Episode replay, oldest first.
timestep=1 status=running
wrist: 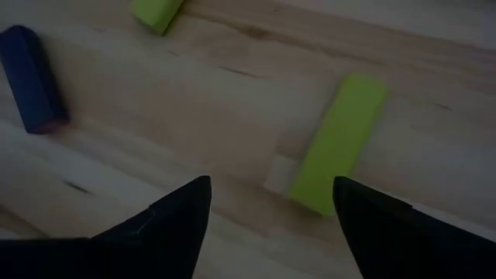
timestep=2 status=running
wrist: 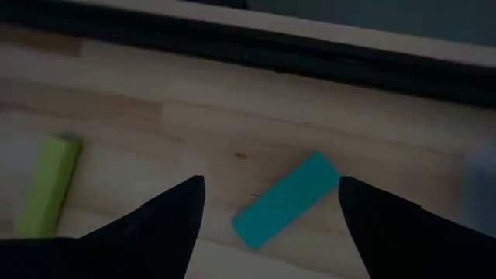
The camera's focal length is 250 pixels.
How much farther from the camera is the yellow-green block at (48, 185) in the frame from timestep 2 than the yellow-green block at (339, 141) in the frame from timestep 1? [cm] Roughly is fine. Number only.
5
